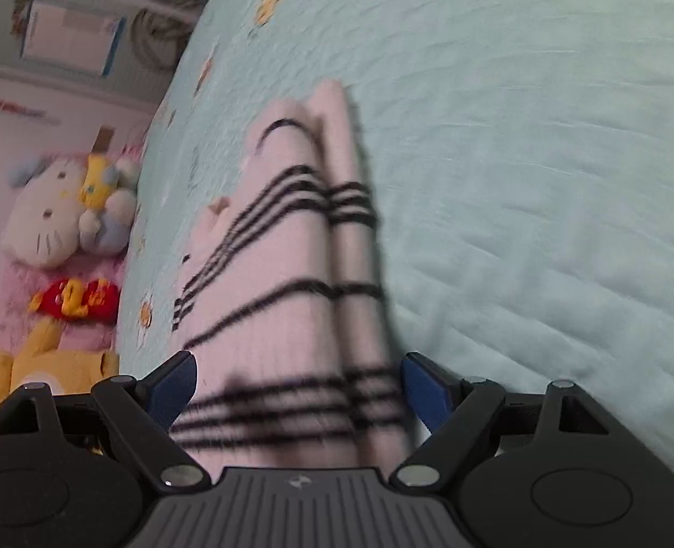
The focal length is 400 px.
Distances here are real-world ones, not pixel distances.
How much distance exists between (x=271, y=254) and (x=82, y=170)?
156.0 cm

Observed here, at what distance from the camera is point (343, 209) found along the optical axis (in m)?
0.171

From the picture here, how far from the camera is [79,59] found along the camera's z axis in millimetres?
1813

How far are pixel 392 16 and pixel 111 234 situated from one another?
55.53 inches

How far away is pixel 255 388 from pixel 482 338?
84mm

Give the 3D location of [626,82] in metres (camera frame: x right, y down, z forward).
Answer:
(0.090, -0.057, 0.088)

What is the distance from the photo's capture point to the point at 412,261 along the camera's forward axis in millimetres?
159

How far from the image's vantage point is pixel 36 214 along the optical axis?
3.847 ft

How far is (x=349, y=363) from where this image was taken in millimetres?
140

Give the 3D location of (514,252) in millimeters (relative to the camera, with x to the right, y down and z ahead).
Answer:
(57, -7, 119)

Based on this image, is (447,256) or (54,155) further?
(54,155)

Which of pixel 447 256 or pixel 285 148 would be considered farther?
pixel 285 148

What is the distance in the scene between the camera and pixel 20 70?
1.702 metres

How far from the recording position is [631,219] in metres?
0.087

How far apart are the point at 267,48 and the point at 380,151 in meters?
0.294

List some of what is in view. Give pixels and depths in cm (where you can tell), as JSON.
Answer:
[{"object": "yellow bear plush", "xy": [27, 375]}, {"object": "white cat plush", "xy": [48, 214], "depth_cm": 118.6}]

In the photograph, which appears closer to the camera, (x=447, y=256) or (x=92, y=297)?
(x=447, y=256)

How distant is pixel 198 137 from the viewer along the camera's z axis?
59.6 cm
